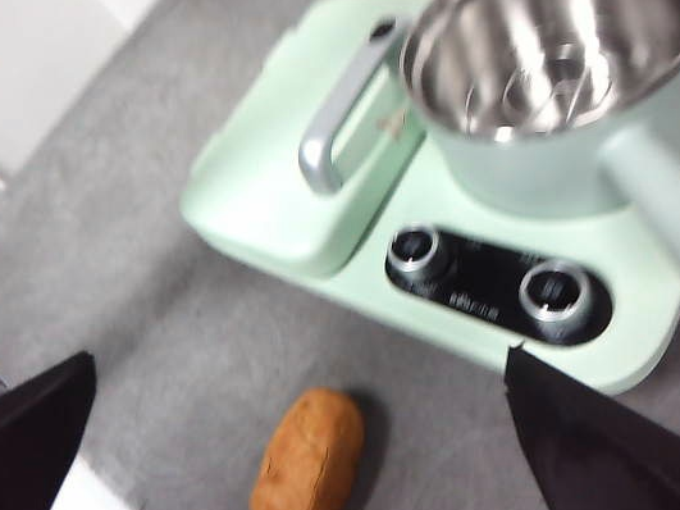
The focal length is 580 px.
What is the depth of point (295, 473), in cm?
34.7
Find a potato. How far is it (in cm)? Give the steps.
Position in the image: (309, 461)
Endpoints: (265, 451), (354, 479)
Apparent size = √((354 - 265)² + (479 - 451)²) = 93 px
Actual size ≈ 5.8 cm
Depth = focal length × actual size / apparent size = 580 × 5.8 / 93 = 36.2 cm
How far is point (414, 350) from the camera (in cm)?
40.2
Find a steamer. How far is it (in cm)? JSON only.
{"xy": [546, 64], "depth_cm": 35.6}
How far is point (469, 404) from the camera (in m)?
0.36
